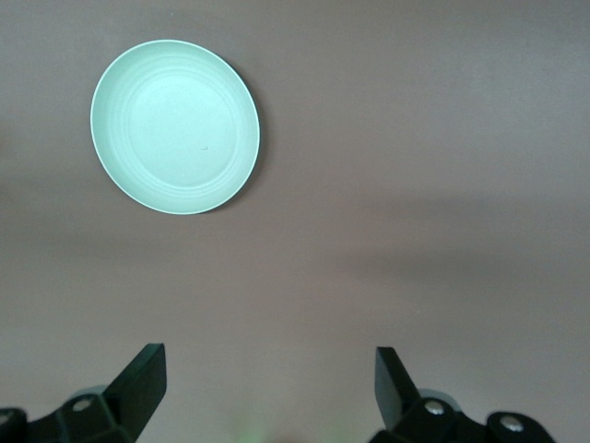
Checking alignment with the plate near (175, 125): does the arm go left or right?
Left
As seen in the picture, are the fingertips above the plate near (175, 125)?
No
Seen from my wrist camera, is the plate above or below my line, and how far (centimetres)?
Up: 15.5 centimeters
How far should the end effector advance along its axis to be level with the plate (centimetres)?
~34.7 centimeters
